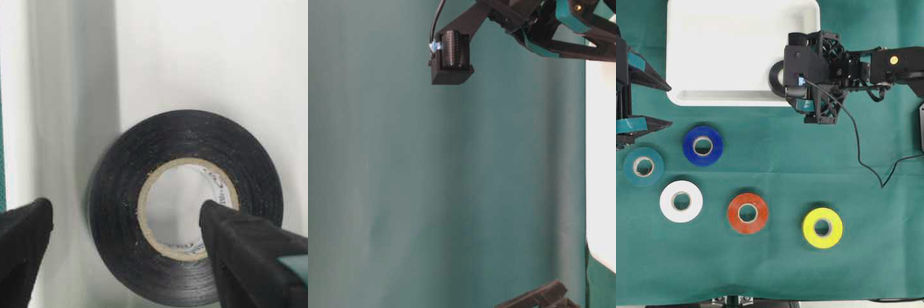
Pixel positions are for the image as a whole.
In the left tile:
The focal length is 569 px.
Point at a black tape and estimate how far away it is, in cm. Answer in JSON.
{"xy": [186, 130], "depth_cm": 20.3}
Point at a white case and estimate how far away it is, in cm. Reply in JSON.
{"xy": [301, 65], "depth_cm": 22.9}
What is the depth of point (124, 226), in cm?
20.1
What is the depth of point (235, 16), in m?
0.22
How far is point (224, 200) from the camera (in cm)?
20.9
